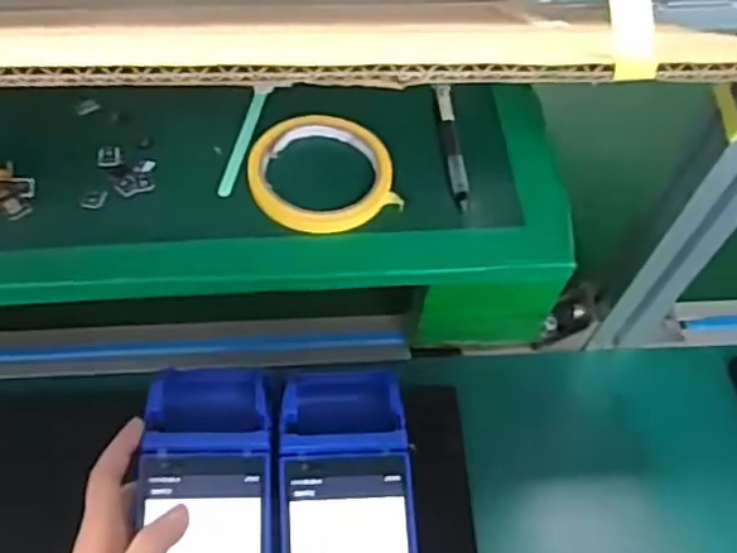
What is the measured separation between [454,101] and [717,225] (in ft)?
0.636

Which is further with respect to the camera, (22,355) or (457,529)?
(22,355)

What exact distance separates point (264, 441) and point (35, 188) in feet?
0.740

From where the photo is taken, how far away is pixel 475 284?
479 millimetres

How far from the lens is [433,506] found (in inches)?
18.44

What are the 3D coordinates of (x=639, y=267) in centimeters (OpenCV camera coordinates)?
(16.9, -0.4, 47.4)

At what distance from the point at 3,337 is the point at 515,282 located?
15.59 inches

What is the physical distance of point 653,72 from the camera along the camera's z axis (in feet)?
0.585

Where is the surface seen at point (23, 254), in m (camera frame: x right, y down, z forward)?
(-0.222, -0.014, 0.458)

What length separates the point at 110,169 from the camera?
489mm

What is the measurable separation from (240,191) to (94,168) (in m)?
0.101

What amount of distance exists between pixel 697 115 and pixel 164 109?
33.5 cm

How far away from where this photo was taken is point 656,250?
1.501 ft

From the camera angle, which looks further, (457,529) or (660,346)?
(660,346)

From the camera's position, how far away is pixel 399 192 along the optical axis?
1.622 feet

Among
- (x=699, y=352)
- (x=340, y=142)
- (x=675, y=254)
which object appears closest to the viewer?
(x=675, y=254)

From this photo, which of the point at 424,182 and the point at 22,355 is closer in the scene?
the point at 424,182

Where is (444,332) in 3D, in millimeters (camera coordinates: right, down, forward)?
(52, 40, 510)

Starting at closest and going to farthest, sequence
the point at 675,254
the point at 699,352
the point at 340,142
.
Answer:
the point at 675,254 → the point at 340,142 → the point at 699,352

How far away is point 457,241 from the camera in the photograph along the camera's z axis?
479 mm

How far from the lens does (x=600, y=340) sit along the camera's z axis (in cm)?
56.1

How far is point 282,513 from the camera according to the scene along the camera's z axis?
423 mm

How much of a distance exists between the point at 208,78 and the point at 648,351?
1.598 feet
